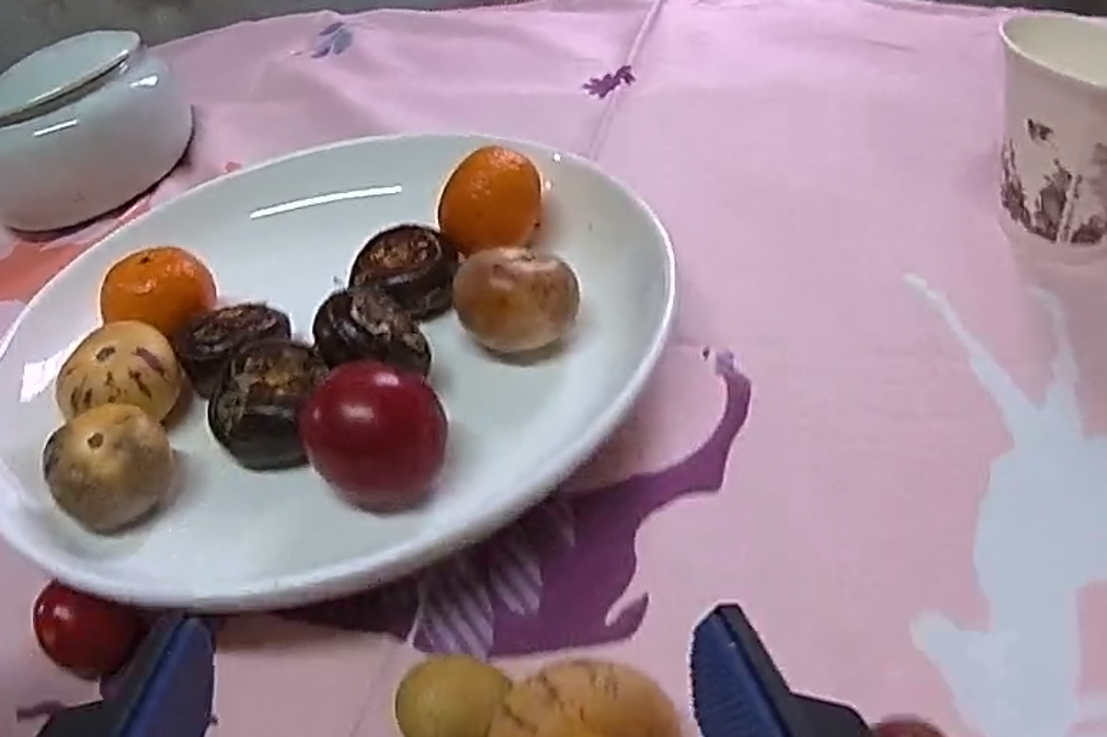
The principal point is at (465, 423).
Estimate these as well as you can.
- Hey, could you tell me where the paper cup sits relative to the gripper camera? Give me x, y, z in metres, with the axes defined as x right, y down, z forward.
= [0.214, -0.104, 0.231]
